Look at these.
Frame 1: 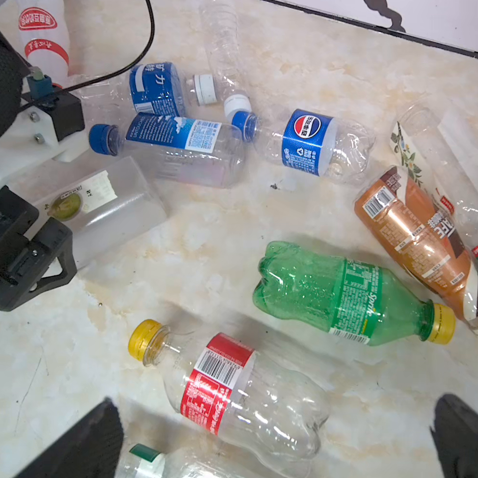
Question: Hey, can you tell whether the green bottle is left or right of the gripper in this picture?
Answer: Right

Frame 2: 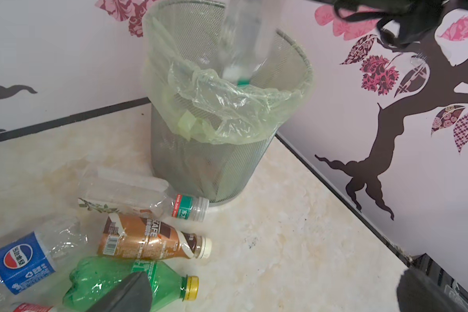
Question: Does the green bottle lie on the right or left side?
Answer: Left

